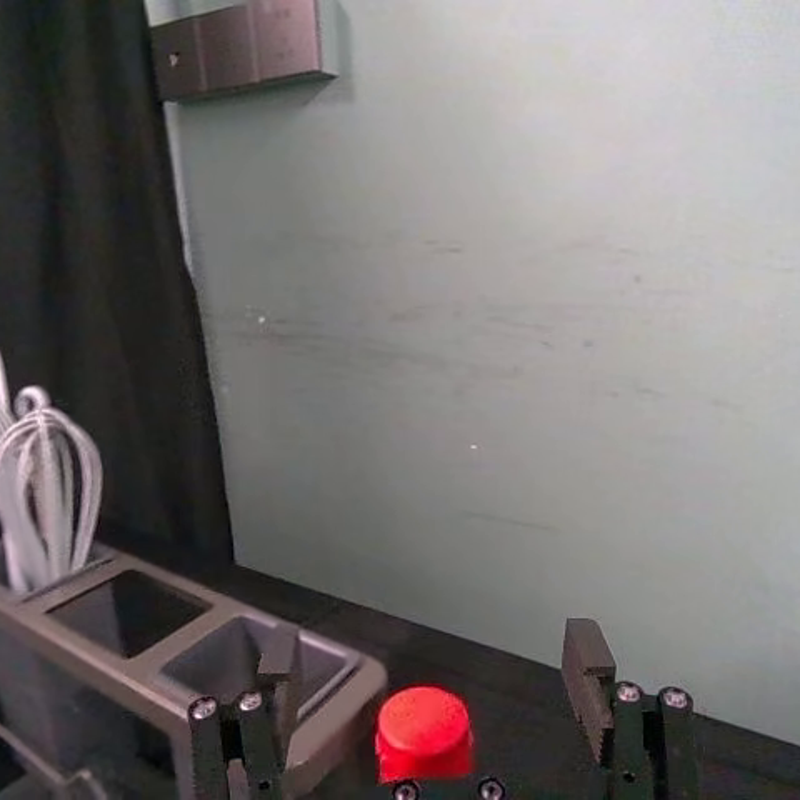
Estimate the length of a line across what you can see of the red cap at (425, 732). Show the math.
True span ≈ 2.8 cm
Edges: (378, 736), (469, 730)
Span in pixels = √((469 − 378)² + (736 − 730)²) = 91 px
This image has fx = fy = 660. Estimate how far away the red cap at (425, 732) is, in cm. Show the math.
Depth = focal length × true span ÷ span in pixels = 660 × 2.8 ÷ 91 = 20.3 cm
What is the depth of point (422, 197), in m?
0.750
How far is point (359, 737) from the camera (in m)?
0.229
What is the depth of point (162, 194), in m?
0.895
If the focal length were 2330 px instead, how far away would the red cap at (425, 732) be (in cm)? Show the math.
Depth = focal length × true span ÷ span in pixels = 2330 × 2.8 ÷ 91 = 71.7 cm
